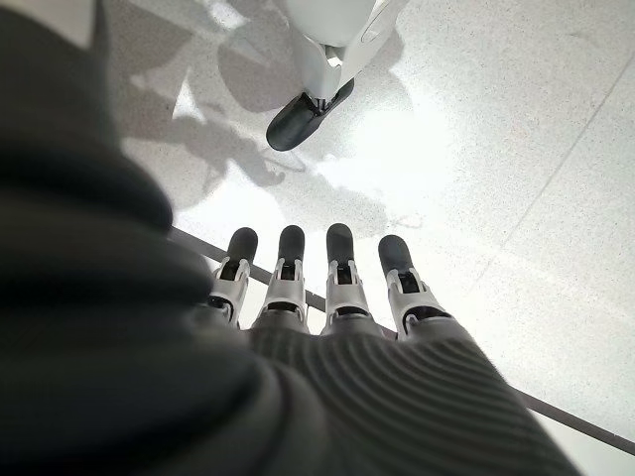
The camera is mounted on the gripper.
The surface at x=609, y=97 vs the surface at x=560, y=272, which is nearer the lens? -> The closer one is the surface at x=609, y=97.
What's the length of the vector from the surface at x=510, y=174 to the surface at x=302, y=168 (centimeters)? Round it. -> That's roughly 37 cm.
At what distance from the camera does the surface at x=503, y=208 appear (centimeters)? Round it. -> The camera is 55 cm from the surface at x=503, y=208.
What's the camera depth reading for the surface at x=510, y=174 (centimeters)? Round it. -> It's roughly 53 cm from the lens.
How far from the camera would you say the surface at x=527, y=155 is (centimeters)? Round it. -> 52 cm or so.
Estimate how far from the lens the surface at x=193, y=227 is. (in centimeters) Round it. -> Roughly 61 cm from the viewpoint.
